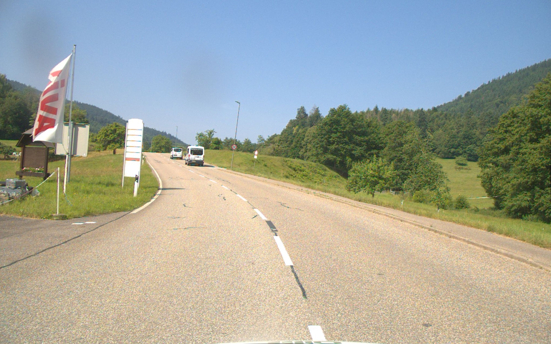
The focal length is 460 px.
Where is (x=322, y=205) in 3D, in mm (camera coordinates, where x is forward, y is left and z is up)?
(17618, -1637, -1336)

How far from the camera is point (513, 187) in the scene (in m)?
59.7

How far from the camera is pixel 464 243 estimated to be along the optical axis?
380 inches

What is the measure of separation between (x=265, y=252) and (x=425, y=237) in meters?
4.03

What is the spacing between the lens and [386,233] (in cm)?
1101

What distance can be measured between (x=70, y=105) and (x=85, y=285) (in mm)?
13680

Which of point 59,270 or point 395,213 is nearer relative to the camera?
point 59,270

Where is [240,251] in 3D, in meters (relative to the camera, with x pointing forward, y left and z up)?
(8.56, 0.72, -1.46)

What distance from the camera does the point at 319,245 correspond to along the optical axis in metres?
9.21

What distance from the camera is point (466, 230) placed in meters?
11.4

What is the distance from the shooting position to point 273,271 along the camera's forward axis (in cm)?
696

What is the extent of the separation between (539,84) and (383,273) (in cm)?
5986

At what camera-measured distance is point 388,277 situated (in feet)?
21.9

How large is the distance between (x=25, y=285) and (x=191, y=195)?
1521 centimetres

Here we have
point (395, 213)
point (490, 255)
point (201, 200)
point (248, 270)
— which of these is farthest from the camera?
point (201, 200)

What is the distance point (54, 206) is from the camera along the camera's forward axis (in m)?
14.1

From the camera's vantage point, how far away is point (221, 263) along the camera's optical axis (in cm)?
747

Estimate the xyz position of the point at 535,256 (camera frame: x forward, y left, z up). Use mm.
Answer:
(7995, -4409, -1433)

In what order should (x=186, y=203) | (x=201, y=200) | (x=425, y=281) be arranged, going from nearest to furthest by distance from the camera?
(x=425, y=281) → (x=186, y=203) → (x=201, y=200)

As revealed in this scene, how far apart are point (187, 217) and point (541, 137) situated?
157 ft

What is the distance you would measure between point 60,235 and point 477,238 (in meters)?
8.87

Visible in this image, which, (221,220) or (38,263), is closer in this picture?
(38,263)

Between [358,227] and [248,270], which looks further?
[358,227]
